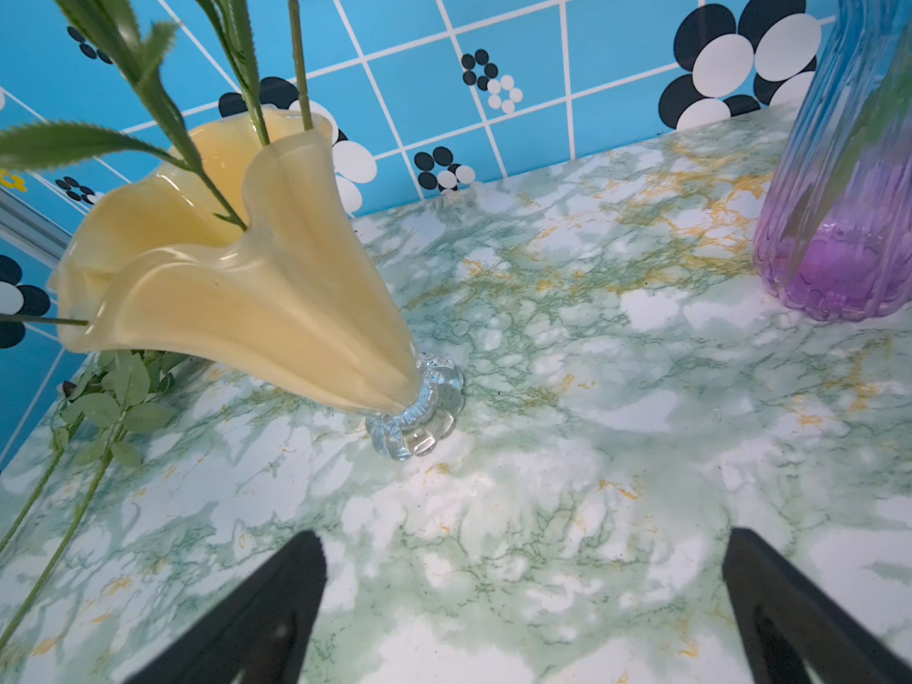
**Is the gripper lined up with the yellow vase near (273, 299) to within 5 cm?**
no

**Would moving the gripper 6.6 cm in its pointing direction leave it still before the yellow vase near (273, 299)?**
yes

